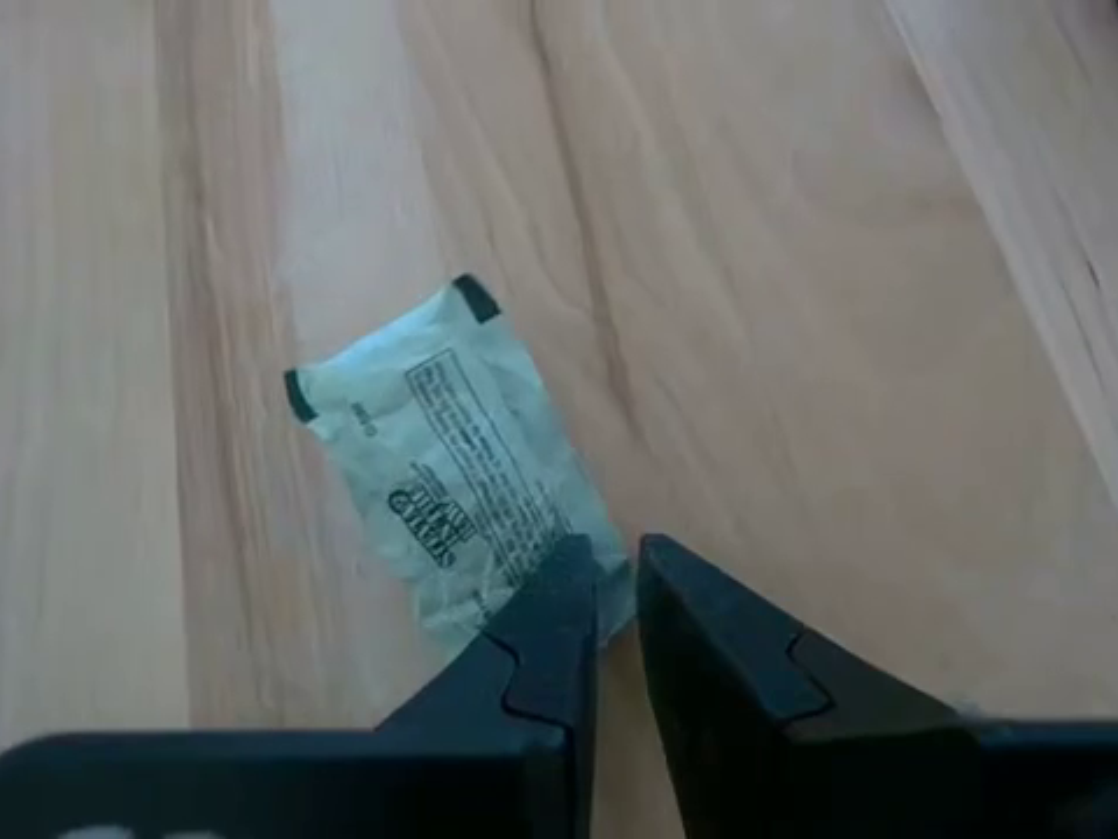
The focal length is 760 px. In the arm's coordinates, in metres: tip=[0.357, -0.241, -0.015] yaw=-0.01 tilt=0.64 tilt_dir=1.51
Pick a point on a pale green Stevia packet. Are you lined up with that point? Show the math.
Pale green Stevia packet: pixel (448, 457)
Spot straight below the gripper: (609, 559)
Gap right in the image: about -0.023 m
Gap up in the image: about 0.012 m
Image right, in the arm's axes = (cos(yaw), sin(yaw)) = (cos(-0.01), sin(-0.01)) = (1.000, -0.010)
Image up, in the arm's axes = (-sin(yaw), cos(yaw)) = (0.010, 1.000)
Move = gap right * image right + gap up * image up = -0.023 * (1.000, -0.010) + 0.012 * (0.010, 1.000) = (-0.023, 0.012) m
New position = tip + move = (0.357, -0.241) + (-0.023, 0.012) = (0.334, -0.229) m
Length of the move = sqrt((-0.023)^2 + 0.012^2) = 0.026 m
Lined up (within 0.02 m)? 0.026 >= 0.02, so no
